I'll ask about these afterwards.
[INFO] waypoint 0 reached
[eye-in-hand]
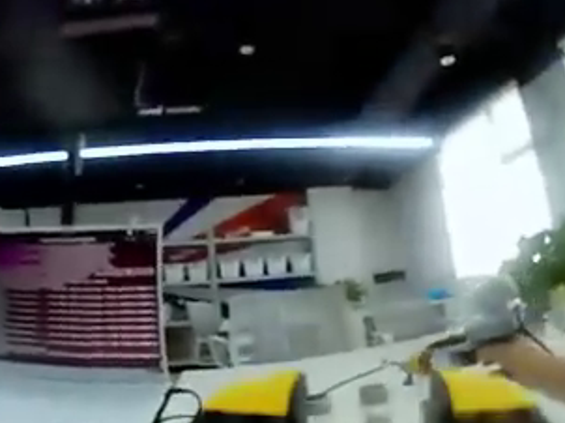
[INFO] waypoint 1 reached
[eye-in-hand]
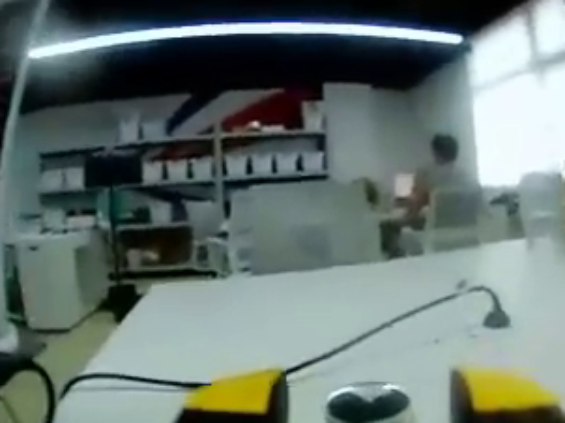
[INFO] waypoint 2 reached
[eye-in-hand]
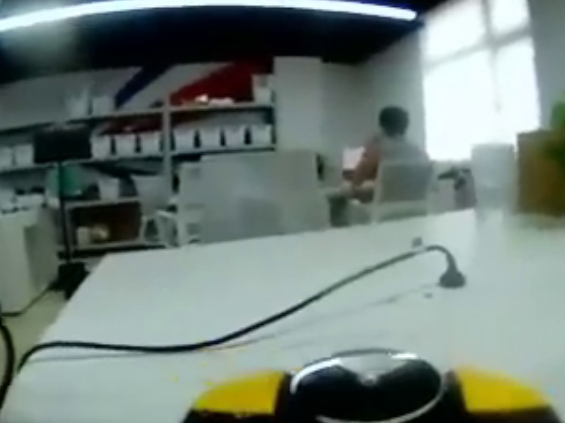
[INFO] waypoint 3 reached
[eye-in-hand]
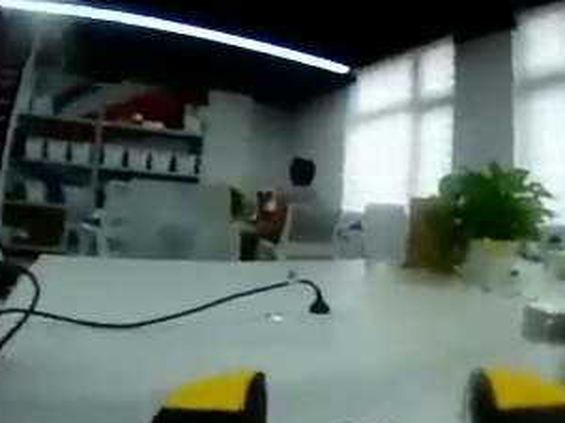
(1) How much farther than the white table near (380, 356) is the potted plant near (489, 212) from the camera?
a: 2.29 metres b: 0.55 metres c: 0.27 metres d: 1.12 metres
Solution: b
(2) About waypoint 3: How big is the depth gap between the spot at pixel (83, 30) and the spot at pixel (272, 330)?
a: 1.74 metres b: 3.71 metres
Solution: b
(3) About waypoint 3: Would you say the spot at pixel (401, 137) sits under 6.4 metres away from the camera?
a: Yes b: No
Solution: a
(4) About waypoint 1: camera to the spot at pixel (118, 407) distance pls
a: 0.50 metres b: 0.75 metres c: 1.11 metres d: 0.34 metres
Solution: d
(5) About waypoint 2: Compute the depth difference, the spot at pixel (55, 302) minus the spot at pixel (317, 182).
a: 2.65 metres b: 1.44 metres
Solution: b
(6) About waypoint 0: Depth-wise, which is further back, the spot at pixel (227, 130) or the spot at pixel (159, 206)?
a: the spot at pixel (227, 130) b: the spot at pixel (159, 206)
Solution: b
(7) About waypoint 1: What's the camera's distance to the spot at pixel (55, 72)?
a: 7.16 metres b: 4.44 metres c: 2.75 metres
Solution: b
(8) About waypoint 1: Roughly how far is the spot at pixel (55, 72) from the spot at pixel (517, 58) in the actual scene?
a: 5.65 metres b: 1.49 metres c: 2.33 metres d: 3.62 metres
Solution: a
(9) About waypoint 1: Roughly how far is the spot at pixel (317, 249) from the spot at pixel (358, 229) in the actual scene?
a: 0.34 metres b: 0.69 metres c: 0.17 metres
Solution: c
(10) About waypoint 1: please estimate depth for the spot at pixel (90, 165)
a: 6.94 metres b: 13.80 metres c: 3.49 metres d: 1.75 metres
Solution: c
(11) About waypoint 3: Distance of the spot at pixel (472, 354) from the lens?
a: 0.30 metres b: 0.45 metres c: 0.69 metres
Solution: b
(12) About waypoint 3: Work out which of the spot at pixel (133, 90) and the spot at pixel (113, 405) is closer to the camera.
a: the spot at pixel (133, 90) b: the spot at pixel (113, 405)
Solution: b
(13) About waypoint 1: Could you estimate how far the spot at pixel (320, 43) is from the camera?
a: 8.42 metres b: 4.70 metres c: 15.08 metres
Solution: b
